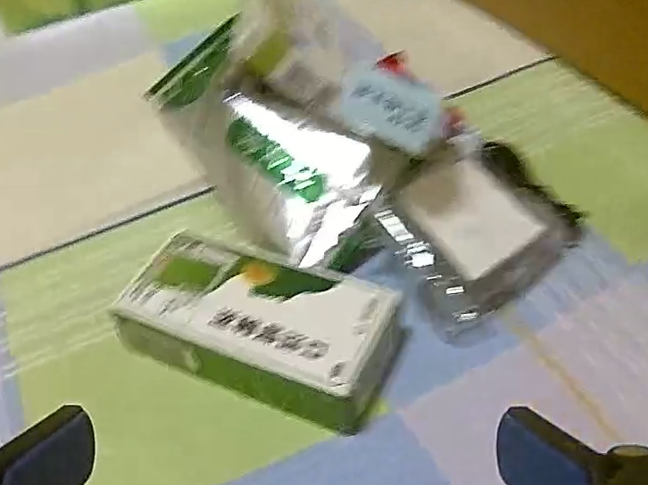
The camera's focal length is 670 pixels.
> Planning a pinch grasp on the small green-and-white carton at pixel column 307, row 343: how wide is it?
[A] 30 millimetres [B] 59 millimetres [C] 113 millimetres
[B]
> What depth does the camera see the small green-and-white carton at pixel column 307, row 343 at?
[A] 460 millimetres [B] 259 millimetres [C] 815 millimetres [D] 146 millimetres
[B]
